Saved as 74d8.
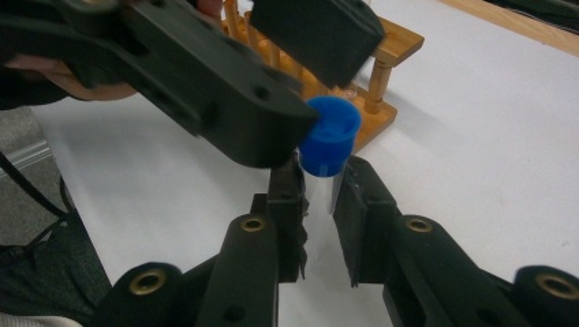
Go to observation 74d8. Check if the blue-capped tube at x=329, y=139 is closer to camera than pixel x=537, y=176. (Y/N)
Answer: Y
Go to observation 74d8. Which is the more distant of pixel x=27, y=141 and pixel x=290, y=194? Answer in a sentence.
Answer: That would be pixel x=27, y=141.
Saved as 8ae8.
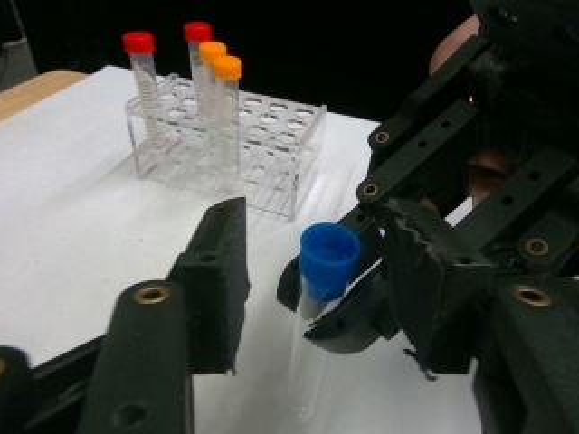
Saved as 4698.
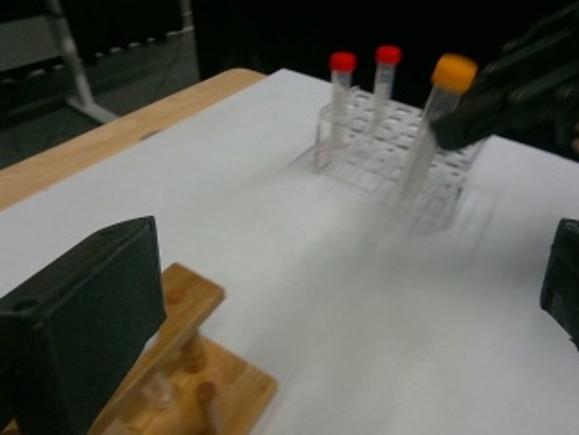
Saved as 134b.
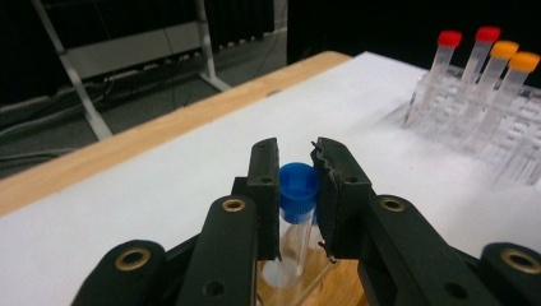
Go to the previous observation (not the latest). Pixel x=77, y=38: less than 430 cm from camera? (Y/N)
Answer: Y
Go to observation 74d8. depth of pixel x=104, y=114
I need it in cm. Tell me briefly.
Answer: Around 29.0 cm.
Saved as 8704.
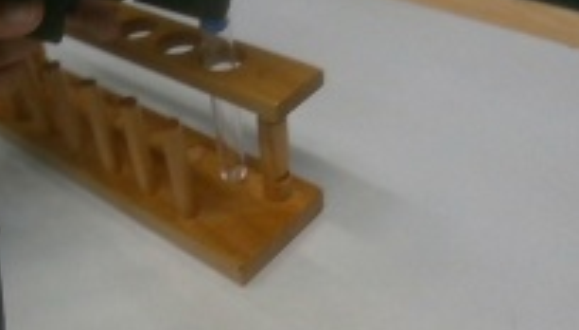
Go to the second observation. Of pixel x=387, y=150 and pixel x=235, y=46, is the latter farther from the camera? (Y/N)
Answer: Y
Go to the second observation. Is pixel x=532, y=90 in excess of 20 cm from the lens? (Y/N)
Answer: N
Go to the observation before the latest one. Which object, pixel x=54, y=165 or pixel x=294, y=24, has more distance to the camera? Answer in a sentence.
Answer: Pixel x=294, y=24, it's more distant.
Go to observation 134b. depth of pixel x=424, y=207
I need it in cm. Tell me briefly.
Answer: 28.0 cm, roughly.
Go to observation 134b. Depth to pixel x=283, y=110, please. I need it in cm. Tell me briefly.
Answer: Somewhere near 42.6 cm.
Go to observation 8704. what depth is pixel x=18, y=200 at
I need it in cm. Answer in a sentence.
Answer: Pixel x=18, y=200 sits about 34.6 cm away.
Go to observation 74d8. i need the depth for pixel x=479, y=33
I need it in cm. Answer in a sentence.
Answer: Pixel x=479, y=33 sits about 36.7 cm away.
